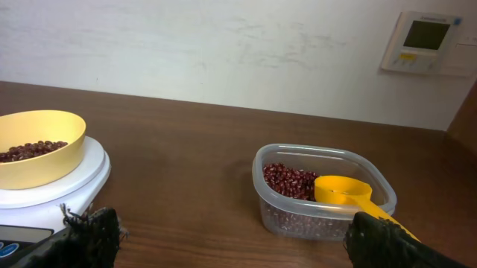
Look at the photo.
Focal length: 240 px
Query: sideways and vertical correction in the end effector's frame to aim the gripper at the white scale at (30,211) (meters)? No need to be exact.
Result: left 0.22, down 0.11
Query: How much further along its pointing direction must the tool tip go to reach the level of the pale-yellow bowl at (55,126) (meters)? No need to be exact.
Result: 0.23
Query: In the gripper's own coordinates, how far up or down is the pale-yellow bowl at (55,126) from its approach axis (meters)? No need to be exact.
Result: down 0.06
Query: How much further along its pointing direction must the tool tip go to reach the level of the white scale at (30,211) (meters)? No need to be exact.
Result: 0.13
